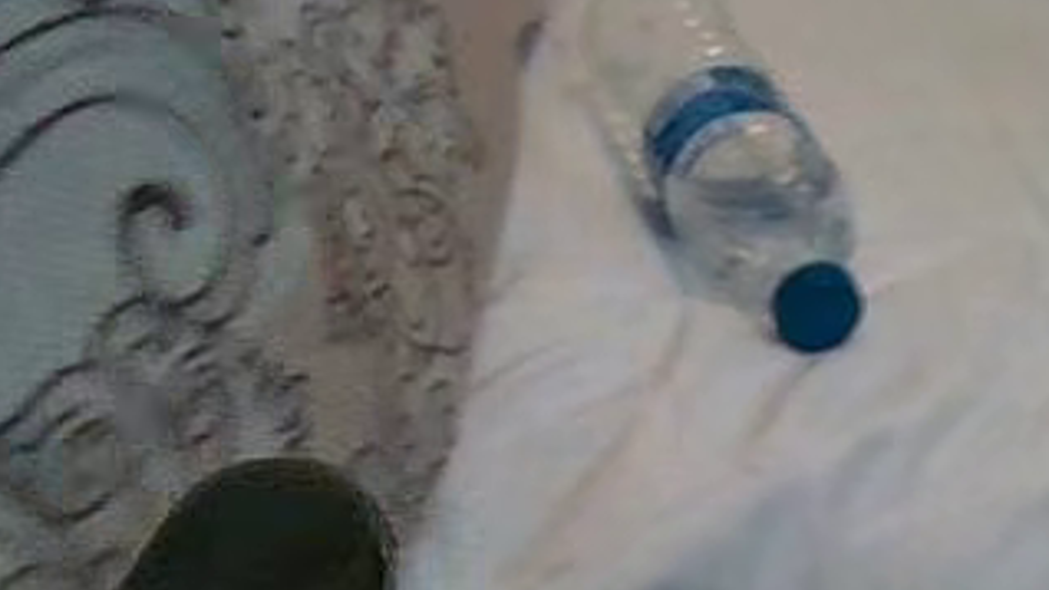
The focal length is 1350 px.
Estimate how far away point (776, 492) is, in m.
0.393
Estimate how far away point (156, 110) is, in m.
0.222
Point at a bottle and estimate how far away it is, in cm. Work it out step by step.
Location: (743, 182)
Endpoints: (662, 203), (796, 114)
Size in the image = sqrt((796 - 662)^2 + (203 - 114)^2) = 161 px
Real size ≈ 5.9 cm
Depth = focal length * real size / size in the image = 1350 * 5.9 / 161 = 49.5 cm
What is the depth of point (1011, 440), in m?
0.434
